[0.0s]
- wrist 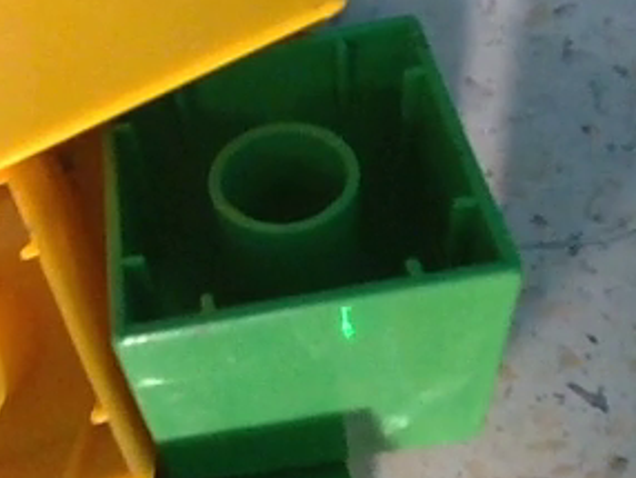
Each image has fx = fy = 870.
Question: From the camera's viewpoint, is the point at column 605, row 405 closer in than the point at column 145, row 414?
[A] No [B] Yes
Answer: A

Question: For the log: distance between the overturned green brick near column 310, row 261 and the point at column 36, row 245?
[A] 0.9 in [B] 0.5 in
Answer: A

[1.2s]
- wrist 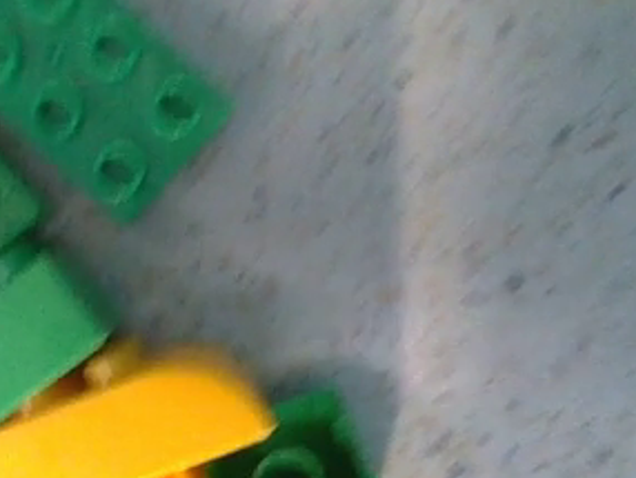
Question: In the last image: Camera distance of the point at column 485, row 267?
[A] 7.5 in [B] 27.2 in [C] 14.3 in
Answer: A

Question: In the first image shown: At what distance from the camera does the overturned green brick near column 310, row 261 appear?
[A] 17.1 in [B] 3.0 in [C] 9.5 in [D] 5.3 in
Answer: B

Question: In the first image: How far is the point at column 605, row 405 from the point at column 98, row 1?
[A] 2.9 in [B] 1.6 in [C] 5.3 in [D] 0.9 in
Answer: A

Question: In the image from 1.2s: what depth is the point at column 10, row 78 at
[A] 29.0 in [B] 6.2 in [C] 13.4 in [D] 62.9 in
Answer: B

